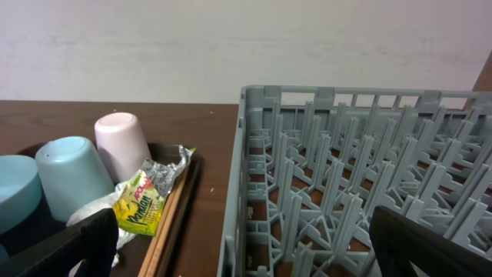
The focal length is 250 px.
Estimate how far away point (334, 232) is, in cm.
27.1
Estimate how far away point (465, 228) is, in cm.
23.3
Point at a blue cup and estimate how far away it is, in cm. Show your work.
Location: (74, 175)
Edge pixels: (52, 141), (85, 203)
Apparent size = √((85 − 52)² + (203 − 141)²) = 70 px
Physical size ≈ 8.3 cm
Distance from the camera = focal length × physical size ÷ apparent size = 250 × 8.3 ÷ 70 = 29.6 cm
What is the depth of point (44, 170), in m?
0.269
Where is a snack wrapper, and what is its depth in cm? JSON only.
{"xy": [139, 205], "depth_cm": 29.9}
